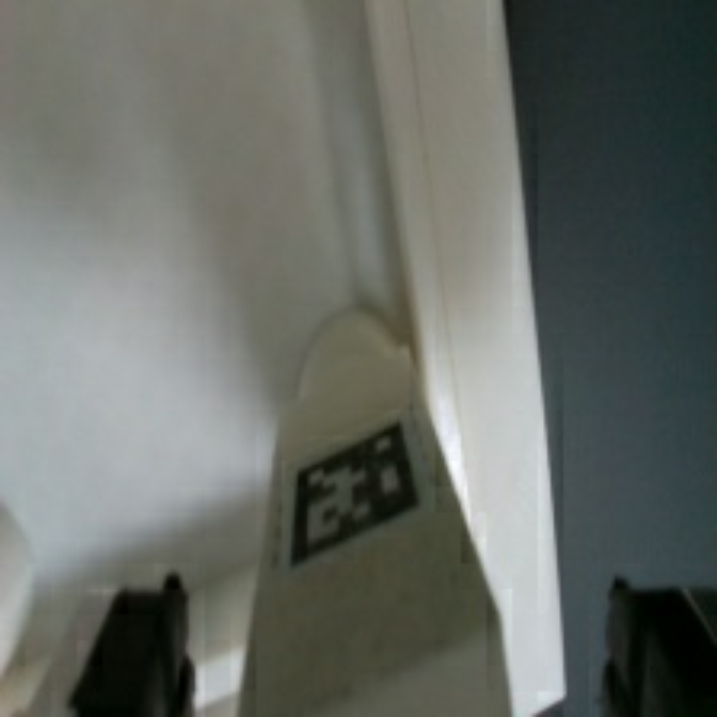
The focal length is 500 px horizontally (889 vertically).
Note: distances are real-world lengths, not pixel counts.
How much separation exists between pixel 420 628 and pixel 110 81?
115 mm

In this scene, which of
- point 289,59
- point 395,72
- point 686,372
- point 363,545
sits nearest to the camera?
point 363,545

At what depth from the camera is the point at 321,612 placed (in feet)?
0.23

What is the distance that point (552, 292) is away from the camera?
151 millimetres

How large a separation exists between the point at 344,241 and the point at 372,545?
0.07 meters

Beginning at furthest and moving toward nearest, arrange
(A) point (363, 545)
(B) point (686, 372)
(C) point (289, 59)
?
(B) point (686, 372) → (C) point (289, 59) → (A) point (363, 545)

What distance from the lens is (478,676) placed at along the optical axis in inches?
2.37

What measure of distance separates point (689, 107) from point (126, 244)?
6.30 inches

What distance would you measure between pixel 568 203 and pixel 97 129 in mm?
130

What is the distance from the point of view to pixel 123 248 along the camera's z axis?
5.40 inches

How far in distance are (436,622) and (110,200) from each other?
0.11m

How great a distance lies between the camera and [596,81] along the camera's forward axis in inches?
5.62

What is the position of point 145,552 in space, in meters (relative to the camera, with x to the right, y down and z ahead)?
(-0.065, 0.033, 0.150)

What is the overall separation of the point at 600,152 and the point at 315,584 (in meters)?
0.12

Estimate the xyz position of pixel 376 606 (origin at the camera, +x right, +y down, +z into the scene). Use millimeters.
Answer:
(2, 19, 68)

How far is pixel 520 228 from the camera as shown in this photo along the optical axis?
4.68 inches

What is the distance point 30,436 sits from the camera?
0.468 ft

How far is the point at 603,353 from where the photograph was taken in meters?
0.15

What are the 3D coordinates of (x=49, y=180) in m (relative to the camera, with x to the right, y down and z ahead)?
(-0.083, -0.025, 0.133)

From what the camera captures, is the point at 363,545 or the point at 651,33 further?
the point at 651,33

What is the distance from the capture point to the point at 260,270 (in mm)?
141

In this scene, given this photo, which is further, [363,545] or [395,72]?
[395,72]
